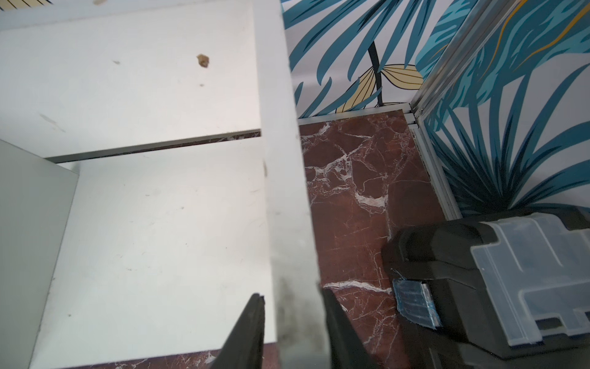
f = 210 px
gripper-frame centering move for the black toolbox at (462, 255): 18.1 cm right; 7.3 cm down.
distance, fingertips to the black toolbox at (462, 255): 22.0 cm.
